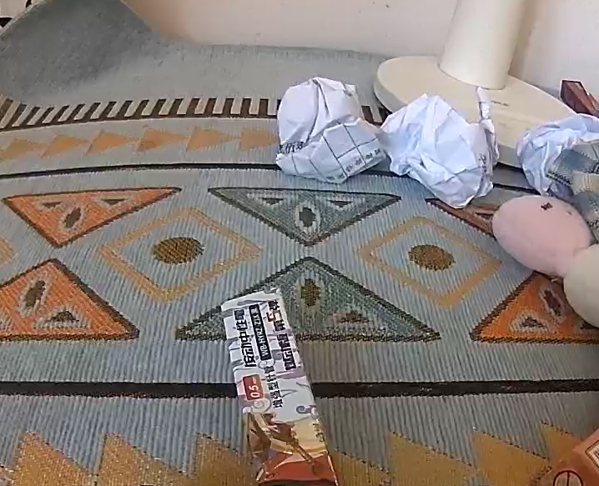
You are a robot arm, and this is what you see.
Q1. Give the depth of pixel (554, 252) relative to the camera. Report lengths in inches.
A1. Approx. 7.0 in

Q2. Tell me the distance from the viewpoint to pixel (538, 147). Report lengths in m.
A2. Approx. 0.239 m

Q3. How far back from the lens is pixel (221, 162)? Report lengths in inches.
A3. Approx. 9.6 in

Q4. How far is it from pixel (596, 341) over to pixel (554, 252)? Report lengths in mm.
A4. Approx. 40 mm

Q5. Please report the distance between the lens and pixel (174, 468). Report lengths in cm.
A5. Approx. 12.1 cm

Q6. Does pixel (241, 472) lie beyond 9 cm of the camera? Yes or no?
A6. Yes

